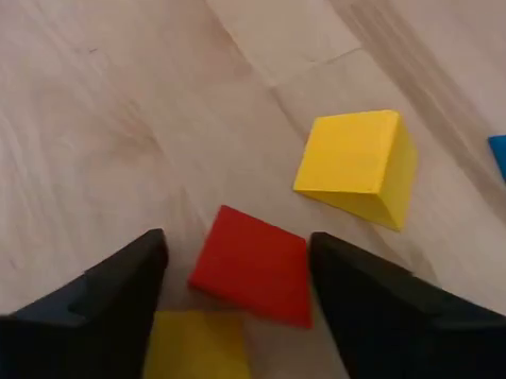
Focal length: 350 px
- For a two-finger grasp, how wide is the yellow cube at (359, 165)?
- The width of the yellow cube at (359, 165) is 37 millimeters.
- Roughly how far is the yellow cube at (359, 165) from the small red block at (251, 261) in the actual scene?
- The estimated distance from the small red block at (251, 261) to the yellow cube at (359, 165) is 43 millimeters.
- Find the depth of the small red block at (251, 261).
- The range from the camera to the small red block at (251, 261) is 101 millimeters.
